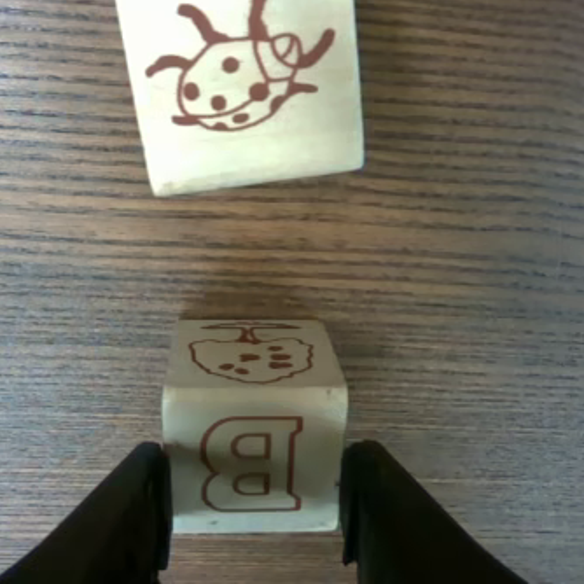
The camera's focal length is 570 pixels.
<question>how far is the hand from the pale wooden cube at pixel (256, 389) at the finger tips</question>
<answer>1.4 cm.</answer>
